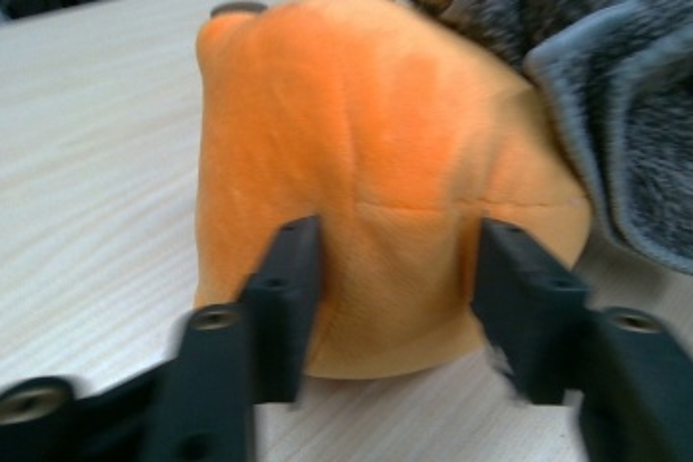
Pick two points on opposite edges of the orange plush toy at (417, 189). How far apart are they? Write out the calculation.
Real size ≈ 10.0 cm
Opposite edges: (199, 189), (582, 189)
Apparent size = 582 − 199 = 383 px
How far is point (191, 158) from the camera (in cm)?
22.9
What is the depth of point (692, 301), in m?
0.19
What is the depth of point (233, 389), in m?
0.05
